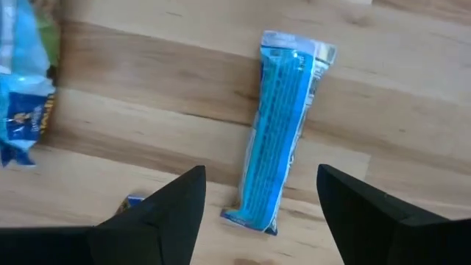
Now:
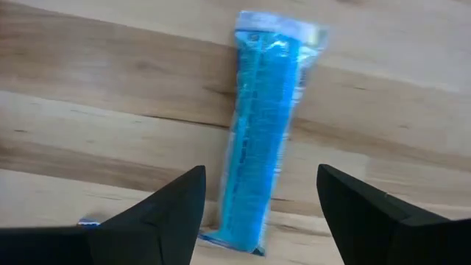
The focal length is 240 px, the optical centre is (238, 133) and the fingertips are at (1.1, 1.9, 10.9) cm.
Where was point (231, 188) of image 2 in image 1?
[251, 175]
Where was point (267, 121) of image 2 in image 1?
[283, 122]
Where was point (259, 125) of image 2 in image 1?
[276, 124]
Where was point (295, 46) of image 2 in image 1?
[309, 61]
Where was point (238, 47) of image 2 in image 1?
[262, 60]
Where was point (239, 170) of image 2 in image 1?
[258, 160]
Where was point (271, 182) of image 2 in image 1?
[284, 173]
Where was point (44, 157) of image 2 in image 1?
[102, 143]
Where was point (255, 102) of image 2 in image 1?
[274, 106]
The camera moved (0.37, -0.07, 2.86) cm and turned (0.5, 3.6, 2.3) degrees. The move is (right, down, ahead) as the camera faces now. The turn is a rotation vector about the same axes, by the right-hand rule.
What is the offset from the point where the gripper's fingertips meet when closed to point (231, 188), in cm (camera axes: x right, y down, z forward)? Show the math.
Match in image 1: (251, 175)
Lens distortion: small
With the camera's turn undone = (251, 175) rotated by (-0.5, -3.6, -2.3) degrees = (238, 177)
Shift in y = 177 − 188 = -11 px
Pixels from centre = 177 − 133 = 44 px
Depth = (focal length × move down − pixels from centre × move ahead) ÷ shift = (240 × (-0.07) − 44 × 2.86) ÷ (-11) = (-16.8 − 125.84) ÷ (-11) = -142.64 ÷ (-11) = 13.0 cm
Right of the camera = (x − centre x) × depth ÷ focal length = (231 − 238) × 13.0 ÷ 240 = -0.4 cm
Down from the camera = (y − centre y) × depth ÷ focal length = (188 − 133) × 13.0 ÷ 240 = 3.0 cm
From the fingertips = (right, down, depth) − fingertips = (-0.4, 3.0, 13.0) − (1.1, 1.9, 10.9) = (-1.5, 1.1, 2.1) cm
Between the fingers? no
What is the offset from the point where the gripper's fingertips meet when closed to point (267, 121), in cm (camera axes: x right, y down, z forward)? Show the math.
Match in image 1: (283, 122)
Lens distortion: small
With the camera's turn undone = (283, 122) rotated by (-0.5, -3.6, -2.3) degrees = (267, 123)
Shift in y = 123 − 121 = 2 px, too small to triangulate
Estimated depth ≈ 11.6 cm
Right of the camera = (x − centre x) × depth ÷ focal length = (267 − 238) × 11.6 ÷ 240 = 1.4 cm
Down from the camera = (y − centre y) × depth ÷ focal length = (121 − 133) × 11.6 ÷ 240 = -0.6 cm
From the fingertips = (right, down, depth) − fingertips = (1.4, -0.6, 11.6) − (1.1, 1.9, 10.9) = (0.3, -2.5, 0.7) cm
Between the fingers? no
